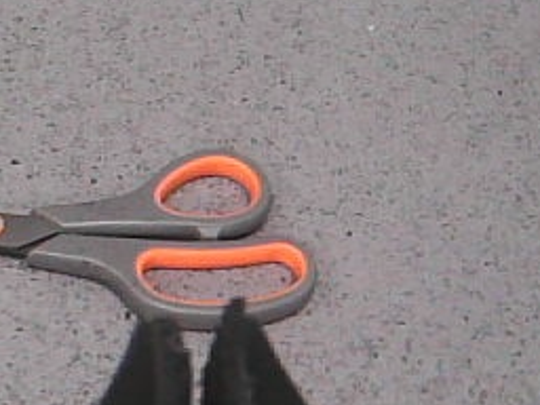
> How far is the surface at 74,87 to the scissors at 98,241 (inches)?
~3.4 in
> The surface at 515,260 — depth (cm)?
~42.7 cm
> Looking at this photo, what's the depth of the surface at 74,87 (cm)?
~43.0 cm
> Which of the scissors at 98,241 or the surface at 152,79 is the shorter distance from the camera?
The scissors at 98,241
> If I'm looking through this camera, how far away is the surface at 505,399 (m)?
~0.385 m
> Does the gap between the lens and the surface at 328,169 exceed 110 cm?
No
